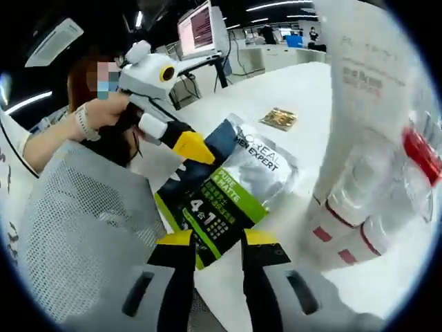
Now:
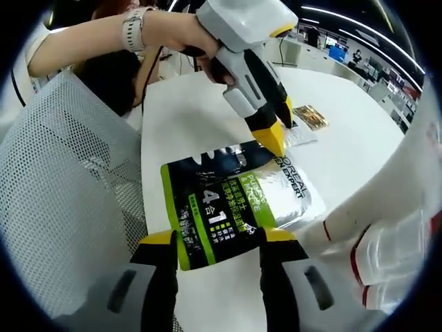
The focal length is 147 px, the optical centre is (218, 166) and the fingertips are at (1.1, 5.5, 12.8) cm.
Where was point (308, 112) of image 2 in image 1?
[276, 115]
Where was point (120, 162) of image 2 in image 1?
[135, 207]
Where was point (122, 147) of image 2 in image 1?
[134, 195]
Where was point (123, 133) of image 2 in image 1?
[132, 181]
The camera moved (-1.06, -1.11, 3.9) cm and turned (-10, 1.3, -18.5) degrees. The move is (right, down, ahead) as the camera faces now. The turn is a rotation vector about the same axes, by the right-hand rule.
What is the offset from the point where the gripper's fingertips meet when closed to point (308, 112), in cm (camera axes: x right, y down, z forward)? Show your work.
Same point in image 1: (276, 115)
Lens distortion: too large to triangulate
Depth by eye ≈ 23.5 cm
Right of the camera ≈ 17.6 cm
Down from the camera ≈ -10.7 cm
From the fingertips = (right, down, depth) − fingertips = (17.6, -10.7, 23.5) − (1.1, 5.5, 12.8) = (16.5, -16.2, 10.7) cm
Between the fingers? no
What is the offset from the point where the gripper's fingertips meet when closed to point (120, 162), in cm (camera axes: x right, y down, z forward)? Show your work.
Same point in image 1: (135, 207)
Lens distortion: too large to triangulate
Depth by eye ≈ 16.3 cm
Right of the camera ≈ -13.1 cm
Down from the camera ≈ -0.6 cm
From the fingertips = (right, down, depth) − fingertips = (-13.1, -0.6, 16.3) − (1.1, 5.5, 12.8) = (-14.2, -6.1, 3.5) cm
Between the fingers? no
